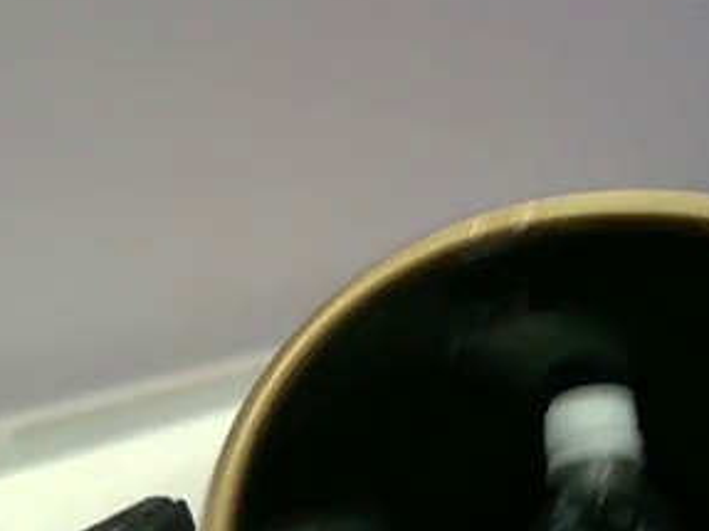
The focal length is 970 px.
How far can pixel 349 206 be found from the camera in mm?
525

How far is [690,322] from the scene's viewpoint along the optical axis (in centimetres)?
27.6

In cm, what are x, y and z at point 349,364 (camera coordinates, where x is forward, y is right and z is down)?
(24.3, -0.1, 2.5)

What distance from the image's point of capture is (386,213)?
1.761 feet

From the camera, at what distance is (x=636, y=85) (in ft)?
1.76

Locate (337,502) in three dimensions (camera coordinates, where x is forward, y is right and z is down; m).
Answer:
(0.264, -0.005, 0.065)

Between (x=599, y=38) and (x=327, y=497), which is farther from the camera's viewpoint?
(x=599, y=38)

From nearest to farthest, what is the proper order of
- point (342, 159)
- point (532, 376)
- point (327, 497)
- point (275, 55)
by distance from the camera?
point (327, 497) → point (532, 376) → point (275, 55) → point (342, 159)

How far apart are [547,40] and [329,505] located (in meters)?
0.31

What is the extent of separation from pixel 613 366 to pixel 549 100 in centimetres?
26.2

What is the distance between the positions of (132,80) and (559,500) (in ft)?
0.85

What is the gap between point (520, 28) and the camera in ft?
1.60

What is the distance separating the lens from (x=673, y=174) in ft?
1.95

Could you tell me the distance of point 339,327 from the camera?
23.4cm

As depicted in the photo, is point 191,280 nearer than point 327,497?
No

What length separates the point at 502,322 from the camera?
0.27 m

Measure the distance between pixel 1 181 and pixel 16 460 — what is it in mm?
158

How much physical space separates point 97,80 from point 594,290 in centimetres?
25.1

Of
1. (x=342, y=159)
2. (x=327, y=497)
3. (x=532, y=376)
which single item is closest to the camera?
(x=327, y=497)

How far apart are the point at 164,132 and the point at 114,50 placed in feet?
0.15

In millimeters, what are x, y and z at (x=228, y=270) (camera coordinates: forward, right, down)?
(525, -64, 4)

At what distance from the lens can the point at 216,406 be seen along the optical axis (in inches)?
21.74

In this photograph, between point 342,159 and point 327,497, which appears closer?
point 327,497
